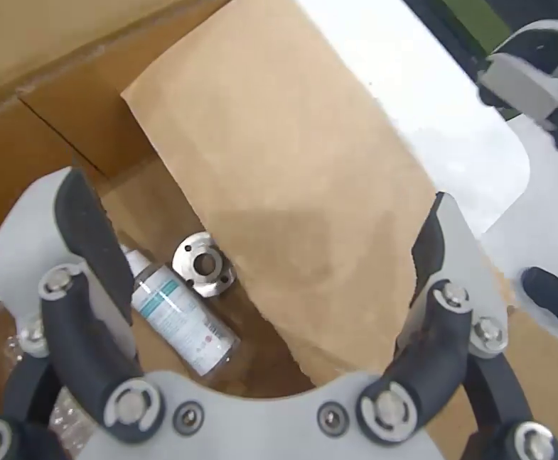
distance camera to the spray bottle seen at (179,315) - 26.6 centimeters
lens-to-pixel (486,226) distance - 37.7 centimeters
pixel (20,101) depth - 15.5 centimeters
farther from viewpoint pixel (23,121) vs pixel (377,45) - pixel (377,45)
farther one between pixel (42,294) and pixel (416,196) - pixel (416,196)
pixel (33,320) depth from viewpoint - 8.3 centimeters
